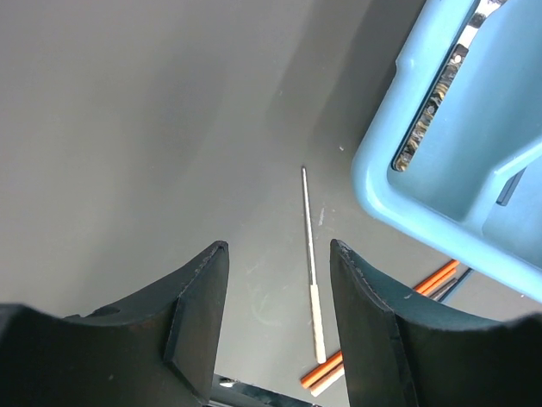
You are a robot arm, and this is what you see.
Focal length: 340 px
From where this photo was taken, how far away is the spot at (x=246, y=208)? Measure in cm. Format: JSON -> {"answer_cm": 27.4}
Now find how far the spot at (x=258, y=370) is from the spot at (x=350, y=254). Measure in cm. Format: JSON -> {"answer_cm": 23.2}
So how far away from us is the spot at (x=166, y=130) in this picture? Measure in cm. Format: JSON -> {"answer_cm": 24.8}
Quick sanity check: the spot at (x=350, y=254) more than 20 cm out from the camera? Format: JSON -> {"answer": false}
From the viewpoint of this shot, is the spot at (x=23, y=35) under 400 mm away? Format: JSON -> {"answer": true}
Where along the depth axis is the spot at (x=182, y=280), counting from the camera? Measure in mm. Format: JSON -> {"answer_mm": 98}
